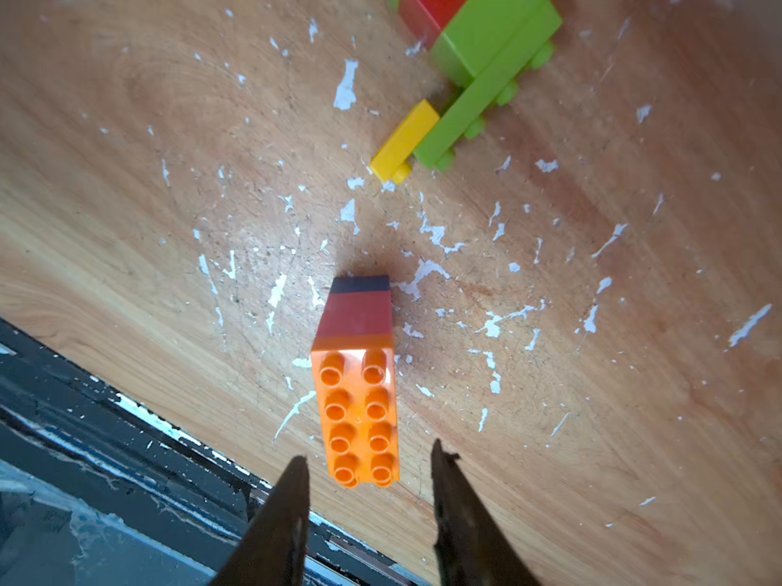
Relative to the gripper, how far over to the left or right is the hollow yellow brick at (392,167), in millimeters?
It's 7mm right.

How much farther forward along the gripper's axis is the hollow yellow brick than the fingertips, in millimeters?
Still 76mm.

